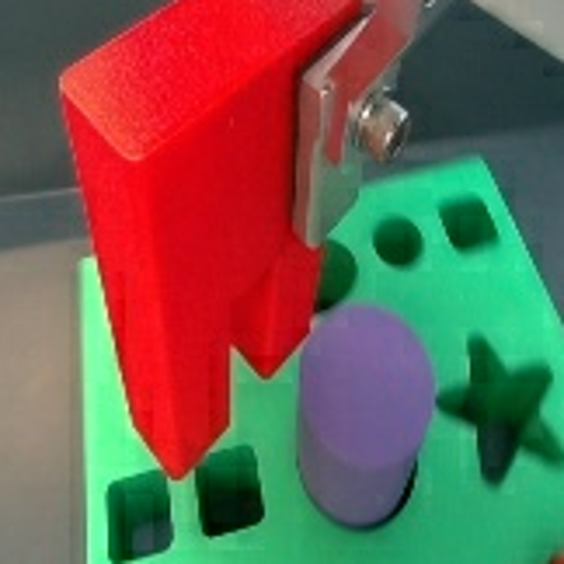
Query: Report the depth value at the spot at x=315, y=503. Give it in cm. Just the number.
Result: 23.0
Query: What distance separates the spot at x=151, y=151 from the camera? Give it in cm. Just the number.
Result: 9.9
Query: Along the viewing direction, how far away is the spot at x=335, y=461? Give it in cm. Just the number.
Result: 19.2
Query: Distance of the spot at x=64, y=520 from the lens? Give it in cm. Just the number.
Result: 27.5
Query: Looking at this photo, what's the depth of the spot at x=287, y=419? Give it in cm. Just the number.
Result: 24.7
Query: Has the spot at x=499, y=419 got more than 19 cm of space between it and the camera? Return a boolean.
Result: True
Query: Is the spot at x=144, y=53 at less than 20 cm from the camera? Return a boolean.
Result: True
